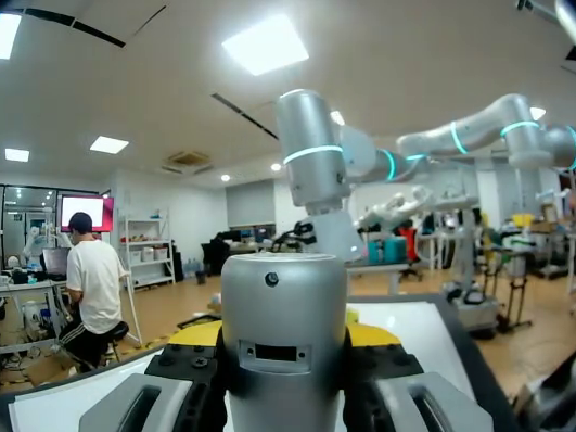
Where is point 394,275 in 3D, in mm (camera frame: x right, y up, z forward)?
(757, -415, 1476)

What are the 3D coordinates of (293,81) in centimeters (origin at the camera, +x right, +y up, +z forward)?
(5.8, 148.1, 223.1)

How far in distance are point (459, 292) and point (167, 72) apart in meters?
3.587

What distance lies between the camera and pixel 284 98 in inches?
13.36

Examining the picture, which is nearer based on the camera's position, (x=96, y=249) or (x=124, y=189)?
(x=96, y=249)

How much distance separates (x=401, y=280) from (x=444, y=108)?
2912mm

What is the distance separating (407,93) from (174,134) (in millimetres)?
3328

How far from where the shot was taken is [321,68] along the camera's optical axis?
201.3 centimetres

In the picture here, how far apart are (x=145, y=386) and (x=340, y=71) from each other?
2.615 meters

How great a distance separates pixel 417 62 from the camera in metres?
1.713

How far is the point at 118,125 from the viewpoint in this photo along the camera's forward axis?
2.399m

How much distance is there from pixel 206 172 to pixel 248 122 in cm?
228.8

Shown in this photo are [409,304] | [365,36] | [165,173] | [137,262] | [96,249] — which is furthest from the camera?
[165,173]

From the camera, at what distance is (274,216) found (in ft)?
18.706

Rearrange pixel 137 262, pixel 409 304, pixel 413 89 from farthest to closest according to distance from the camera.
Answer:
pixel 137 262
pixel 413 89
pixel 409 304

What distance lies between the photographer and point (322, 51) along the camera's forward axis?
5.718 ft

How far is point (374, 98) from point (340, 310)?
3.107m

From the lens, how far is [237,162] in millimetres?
4678

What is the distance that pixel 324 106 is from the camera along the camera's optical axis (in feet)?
1.123

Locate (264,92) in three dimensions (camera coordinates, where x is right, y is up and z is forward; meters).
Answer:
(-0.277, 1.439, 2.402)

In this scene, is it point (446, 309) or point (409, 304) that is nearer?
point (446, 309)

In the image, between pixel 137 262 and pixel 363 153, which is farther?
pixel 137 262

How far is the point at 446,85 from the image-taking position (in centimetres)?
196.9
